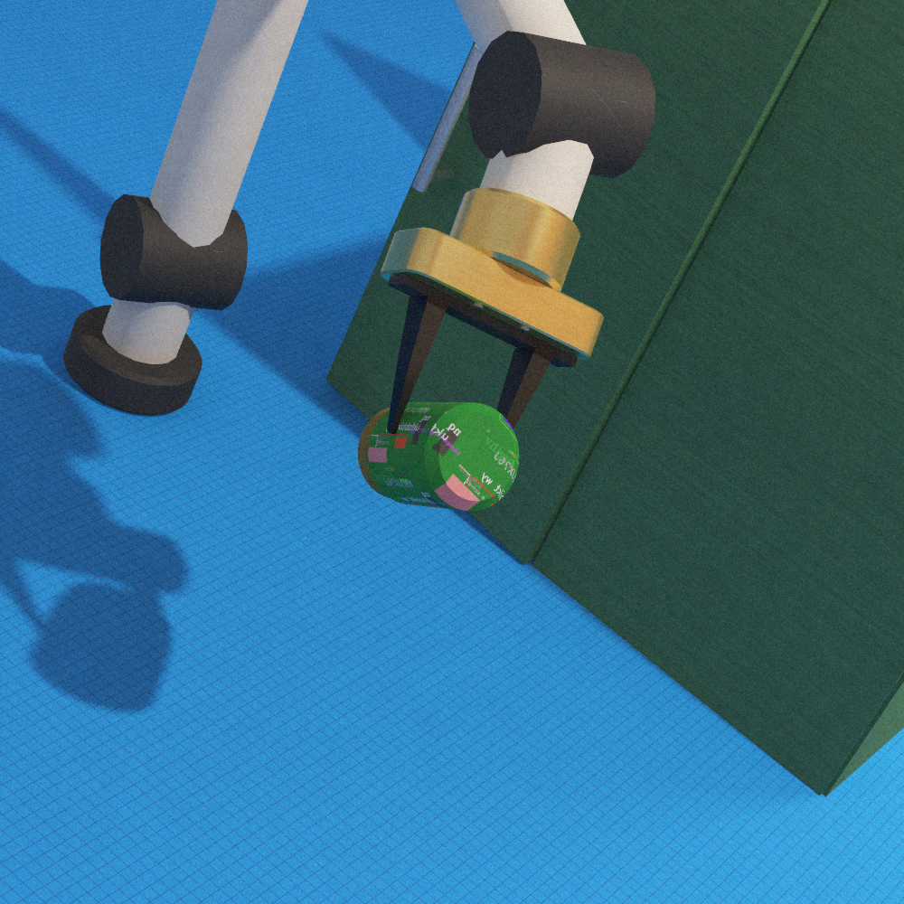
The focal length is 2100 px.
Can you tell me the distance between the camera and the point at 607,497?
1.569m

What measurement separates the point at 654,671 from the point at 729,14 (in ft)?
1.595

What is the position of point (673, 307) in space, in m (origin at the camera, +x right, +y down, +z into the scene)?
(0.158, -0.103, 1.498)

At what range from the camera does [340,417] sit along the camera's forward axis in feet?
5.538

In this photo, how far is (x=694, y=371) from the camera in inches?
59.08

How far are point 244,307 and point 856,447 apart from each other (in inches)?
22.41

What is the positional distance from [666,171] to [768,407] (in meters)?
0.180

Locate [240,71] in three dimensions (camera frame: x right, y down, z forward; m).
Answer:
(-0.146, -0.262, 1.451)

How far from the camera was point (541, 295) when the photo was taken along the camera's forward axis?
4.054ft

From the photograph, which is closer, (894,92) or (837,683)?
(894,92)

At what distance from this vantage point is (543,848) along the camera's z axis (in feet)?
4.466

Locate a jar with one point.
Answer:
[441, 456]

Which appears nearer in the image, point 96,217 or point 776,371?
point 776,371

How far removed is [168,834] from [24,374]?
455mm

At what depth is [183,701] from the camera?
4.394 ft

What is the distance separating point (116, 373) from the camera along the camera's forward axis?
155.3cm

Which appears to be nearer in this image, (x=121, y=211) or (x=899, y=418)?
(x=899, y=418)

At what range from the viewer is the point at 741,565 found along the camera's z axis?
1.518 meters
